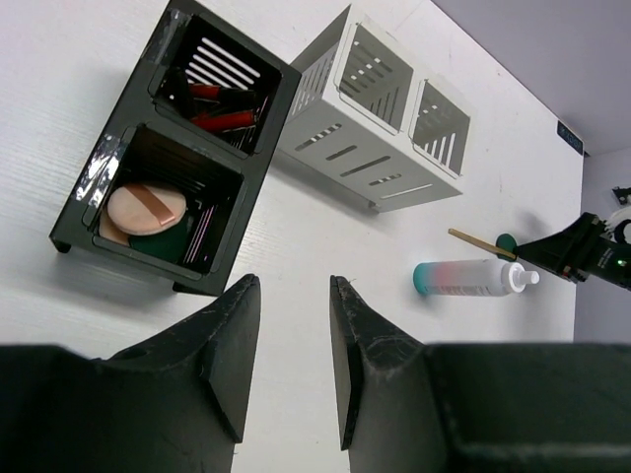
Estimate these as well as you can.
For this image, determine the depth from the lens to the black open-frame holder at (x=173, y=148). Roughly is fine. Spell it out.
twenty-six centimetres
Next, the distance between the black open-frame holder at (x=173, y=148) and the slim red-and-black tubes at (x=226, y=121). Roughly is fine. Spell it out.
five centimetres
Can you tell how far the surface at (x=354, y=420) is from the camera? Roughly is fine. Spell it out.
nine centimetres
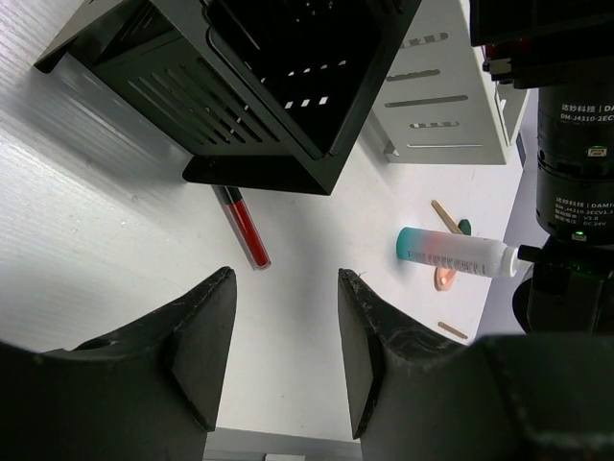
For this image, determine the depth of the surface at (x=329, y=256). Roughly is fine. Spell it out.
forty centimetres
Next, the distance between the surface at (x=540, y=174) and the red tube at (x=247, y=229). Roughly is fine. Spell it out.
twenty centimetres
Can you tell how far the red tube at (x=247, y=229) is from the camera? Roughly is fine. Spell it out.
thirty centimetres
